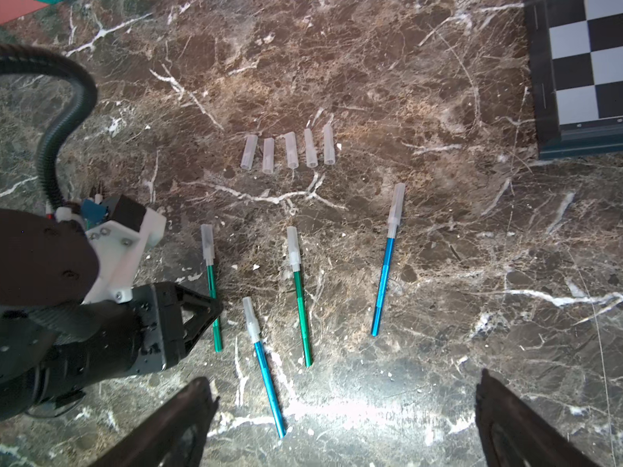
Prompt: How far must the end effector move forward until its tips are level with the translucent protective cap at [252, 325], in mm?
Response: ~159 millimetres

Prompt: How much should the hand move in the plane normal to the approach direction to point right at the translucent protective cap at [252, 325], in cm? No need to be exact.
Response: 10 centimetres to the left, then 12 centimetres down

